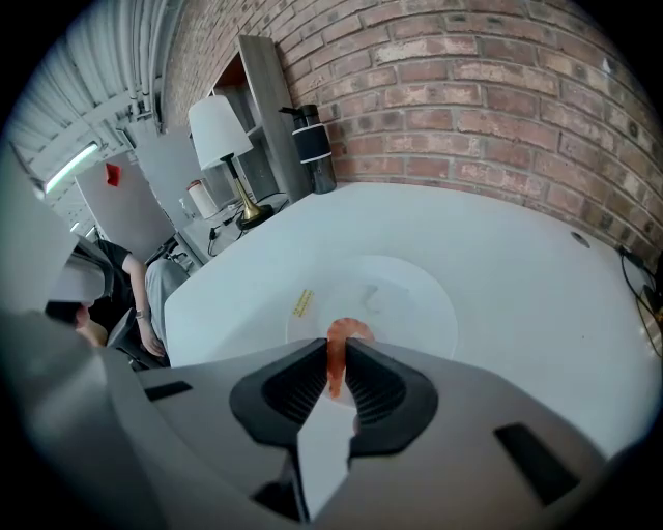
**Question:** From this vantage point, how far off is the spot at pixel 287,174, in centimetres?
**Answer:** That's 45.3 cm.

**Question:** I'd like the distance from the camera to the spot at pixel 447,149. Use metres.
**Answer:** It's about 0.264 m away.

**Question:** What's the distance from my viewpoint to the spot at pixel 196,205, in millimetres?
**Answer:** It's roughly 677 mm from the lens.

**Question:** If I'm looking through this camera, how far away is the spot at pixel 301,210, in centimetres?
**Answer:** Depth: 37.4 cm.

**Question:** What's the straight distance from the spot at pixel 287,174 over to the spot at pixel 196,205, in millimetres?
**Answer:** Looks like 669 mm.

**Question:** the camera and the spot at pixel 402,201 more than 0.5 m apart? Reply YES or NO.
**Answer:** NO

